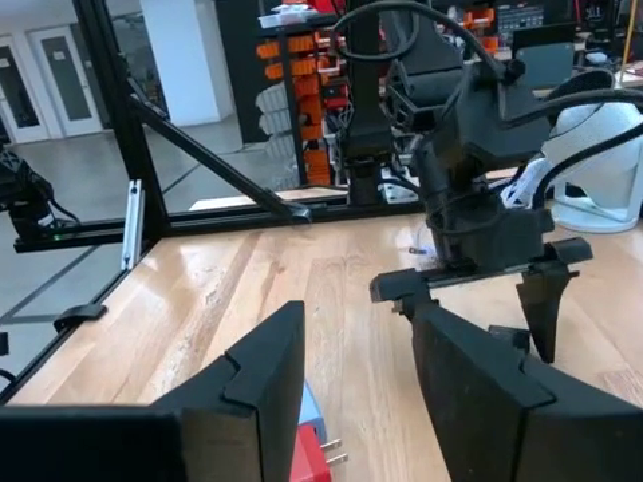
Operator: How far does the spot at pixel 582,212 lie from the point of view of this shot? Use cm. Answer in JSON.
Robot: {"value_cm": 57.4}
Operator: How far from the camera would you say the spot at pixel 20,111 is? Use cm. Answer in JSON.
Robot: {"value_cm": 452.1}
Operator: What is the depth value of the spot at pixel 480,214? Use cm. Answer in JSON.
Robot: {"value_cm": 33.1}
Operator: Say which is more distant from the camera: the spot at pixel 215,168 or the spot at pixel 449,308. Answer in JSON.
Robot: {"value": "spot at pixel 215,168"}
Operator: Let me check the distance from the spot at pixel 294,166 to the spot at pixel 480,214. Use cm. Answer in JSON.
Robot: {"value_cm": 259.0}
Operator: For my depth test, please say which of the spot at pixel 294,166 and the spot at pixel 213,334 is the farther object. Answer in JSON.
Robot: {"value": "spot at pixel 294,166"}
